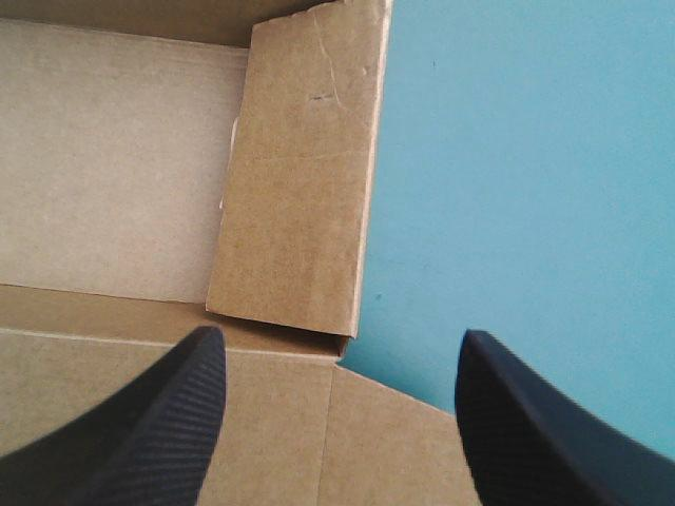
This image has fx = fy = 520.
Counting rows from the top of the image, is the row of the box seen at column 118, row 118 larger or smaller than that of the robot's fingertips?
smaller
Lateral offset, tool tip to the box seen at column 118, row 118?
left: 14.6 cm
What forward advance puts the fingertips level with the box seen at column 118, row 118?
24.7 cm
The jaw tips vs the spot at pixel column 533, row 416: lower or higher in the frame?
higher
